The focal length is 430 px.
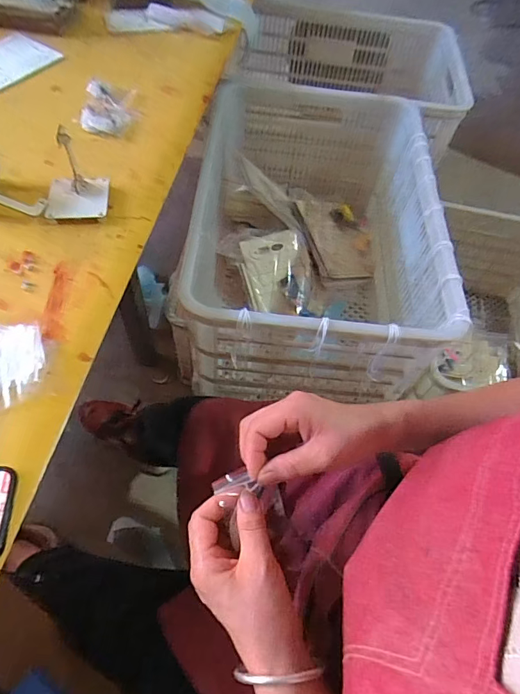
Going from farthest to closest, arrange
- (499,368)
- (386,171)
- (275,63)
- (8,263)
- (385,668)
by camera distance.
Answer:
(275,63), (499,368), (386,171), (8,263), (385,668)

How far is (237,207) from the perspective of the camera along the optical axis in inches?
41.50

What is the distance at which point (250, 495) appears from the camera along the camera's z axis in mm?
390

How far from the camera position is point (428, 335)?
0.598 m

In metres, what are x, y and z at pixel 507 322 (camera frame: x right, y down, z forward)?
(0.805, -0.079, 1.409)

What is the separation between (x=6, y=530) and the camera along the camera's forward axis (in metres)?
0.359

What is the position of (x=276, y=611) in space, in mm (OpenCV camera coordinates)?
(13, 203, 332)

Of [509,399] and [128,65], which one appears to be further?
[128,65]

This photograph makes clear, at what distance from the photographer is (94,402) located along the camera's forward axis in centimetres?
111.4

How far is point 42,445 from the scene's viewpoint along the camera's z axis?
1.331 feet

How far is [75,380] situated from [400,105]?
0.851 metres

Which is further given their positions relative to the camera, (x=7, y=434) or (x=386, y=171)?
(x=386, y=171)

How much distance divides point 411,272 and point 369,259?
25.7 centimetres

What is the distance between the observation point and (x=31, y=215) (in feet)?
1.757

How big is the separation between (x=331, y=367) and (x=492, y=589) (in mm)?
481

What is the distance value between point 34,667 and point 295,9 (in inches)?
57.79

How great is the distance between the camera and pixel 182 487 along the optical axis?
23.72 inches

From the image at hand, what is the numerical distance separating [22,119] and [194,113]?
0.845 ft

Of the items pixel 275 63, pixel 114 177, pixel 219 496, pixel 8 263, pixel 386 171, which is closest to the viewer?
pixel 219 496

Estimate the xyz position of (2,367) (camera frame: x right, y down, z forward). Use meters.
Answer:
(-0.258, 0.021, 0.432)

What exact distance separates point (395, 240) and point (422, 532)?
2.368 ft

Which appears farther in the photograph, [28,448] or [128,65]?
[128,65]

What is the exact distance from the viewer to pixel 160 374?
1.248m
